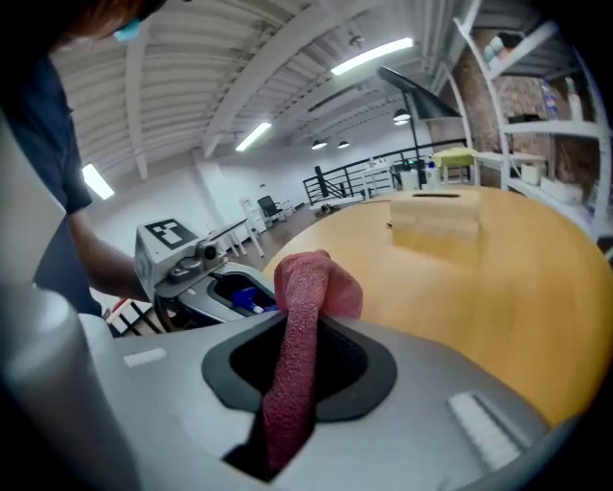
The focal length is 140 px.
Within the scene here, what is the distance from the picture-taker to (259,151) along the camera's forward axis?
404.9 cm

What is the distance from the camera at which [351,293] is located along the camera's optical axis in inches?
4.54

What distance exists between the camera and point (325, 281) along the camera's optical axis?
0.106 m

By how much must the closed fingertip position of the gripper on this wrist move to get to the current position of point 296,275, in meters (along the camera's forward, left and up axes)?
(0.002, -0.001, 0.027)

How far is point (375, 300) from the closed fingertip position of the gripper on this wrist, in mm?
181

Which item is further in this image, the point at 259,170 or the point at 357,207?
the point at 259,170

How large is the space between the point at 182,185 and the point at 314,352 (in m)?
4.212

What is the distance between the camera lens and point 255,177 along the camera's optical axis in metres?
4.036

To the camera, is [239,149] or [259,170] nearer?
[239,149]

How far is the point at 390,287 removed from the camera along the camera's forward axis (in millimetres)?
232

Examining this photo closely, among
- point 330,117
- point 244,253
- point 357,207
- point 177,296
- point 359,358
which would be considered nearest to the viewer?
point 359,358

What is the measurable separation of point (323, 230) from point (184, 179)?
156.20 inches

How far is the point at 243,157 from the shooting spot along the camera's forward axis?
3.760 meters

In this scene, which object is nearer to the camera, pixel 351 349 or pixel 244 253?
pixel 351 349

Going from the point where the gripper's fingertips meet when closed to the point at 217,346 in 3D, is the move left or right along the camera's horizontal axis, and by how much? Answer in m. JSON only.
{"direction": "left", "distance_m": 0.033}

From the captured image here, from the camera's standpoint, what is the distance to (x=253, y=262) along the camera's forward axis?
2.432 meters

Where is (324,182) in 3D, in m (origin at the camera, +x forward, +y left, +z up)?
(3.793, -0.557, 1.610)

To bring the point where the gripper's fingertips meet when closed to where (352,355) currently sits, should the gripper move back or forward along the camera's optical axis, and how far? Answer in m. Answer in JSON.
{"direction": "back", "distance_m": 0.045}

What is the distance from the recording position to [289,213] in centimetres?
454.1

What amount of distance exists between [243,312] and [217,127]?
3.475 m

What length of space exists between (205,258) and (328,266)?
0.137 metres

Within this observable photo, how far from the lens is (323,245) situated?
18.58 inches

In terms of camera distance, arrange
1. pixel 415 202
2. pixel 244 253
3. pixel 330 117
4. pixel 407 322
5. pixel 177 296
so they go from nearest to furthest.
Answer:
pixel 177 296 → pixel 407 322 → pixel 415 202 → pixel 244 253 → pixel 330 117

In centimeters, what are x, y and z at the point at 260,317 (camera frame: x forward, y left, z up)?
(8.6, 2.8, -5.0)

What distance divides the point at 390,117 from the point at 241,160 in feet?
16.016

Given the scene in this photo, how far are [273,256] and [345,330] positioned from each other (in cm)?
236.4

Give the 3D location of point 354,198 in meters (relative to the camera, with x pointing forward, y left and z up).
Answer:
(3.114, -1.155, 0.961)
